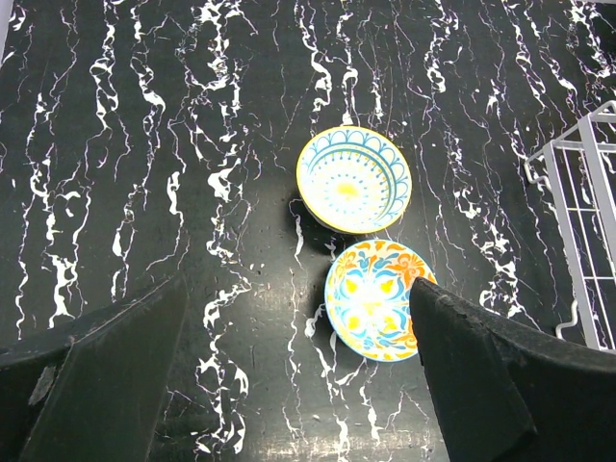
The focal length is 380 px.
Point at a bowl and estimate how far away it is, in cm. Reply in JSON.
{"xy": [353, 175], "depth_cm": 44.0}
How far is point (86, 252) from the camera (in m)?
0.395
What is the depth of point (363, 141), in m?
0.419
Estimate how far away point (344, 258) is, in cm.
38.3
